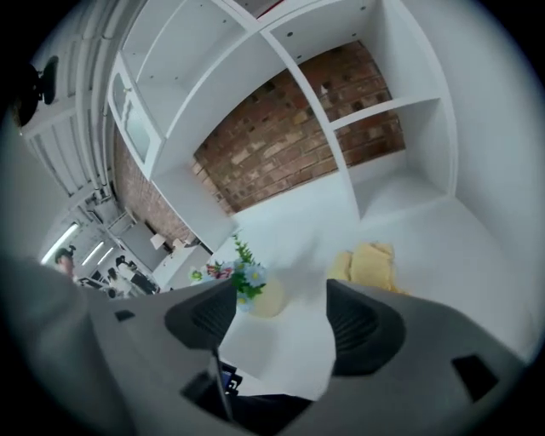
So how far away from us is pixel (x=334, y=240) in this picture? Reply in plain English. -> Somewhere near 329 mm.
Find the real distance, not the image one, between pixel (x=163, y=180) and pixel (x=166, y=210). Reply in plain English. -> About 1019 mm, straight-line.
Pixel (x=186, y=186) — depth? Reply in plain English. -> I'd estimate 631 mm.
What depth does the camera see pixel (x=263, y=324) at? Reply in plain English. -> I'd say 241 mm.
